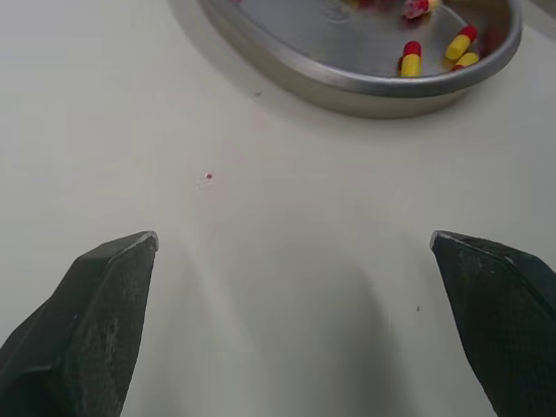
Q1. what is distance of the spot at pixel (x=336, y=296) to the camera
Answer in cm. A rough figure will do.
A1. That's 12 centimetres.

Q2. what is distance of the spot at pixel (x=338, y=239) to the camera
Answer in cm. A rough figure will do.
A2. That's 13 centimetres.

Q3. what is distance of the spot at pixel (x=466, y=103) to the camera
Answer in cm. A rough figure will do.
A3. That's 16 centimetres.

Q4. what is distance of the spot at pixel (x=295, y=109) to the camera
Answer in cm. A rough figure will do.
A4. That's 15 centimetres.

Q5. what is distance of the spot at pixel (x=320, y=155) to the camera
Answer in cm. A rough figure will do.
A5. That's 14 centimetres.

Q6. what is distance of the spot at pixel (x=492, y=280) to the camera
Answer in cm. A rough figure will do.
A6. That's 8 centimetres.

